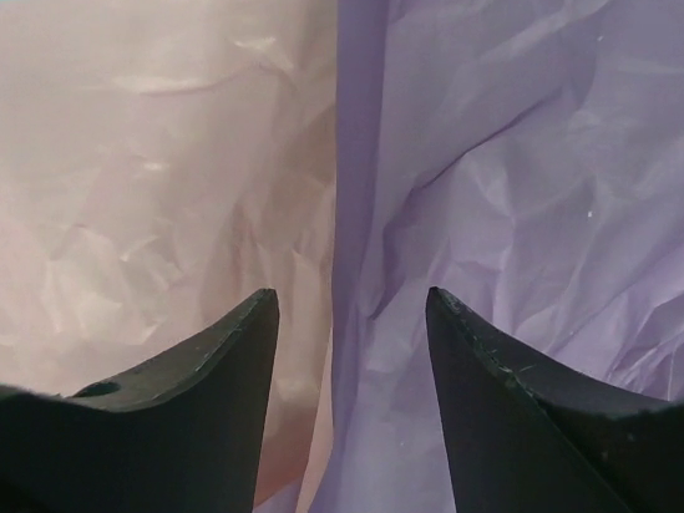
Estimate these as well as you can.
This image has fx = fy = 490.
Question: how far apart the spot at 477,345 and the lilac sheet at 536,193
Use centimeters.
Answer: about 13.5 cm

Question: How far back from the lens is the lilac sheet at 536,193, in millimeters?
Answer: about 211 mm

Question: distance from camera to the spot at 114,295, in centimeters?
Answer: about 25.8 cm

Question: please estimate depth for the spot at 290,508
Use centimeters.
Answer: about 24.4 cm

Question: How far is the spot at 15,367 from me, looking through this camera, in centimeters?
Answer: about 26.9 cm

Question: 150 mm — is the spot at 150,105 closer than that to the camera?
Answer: no

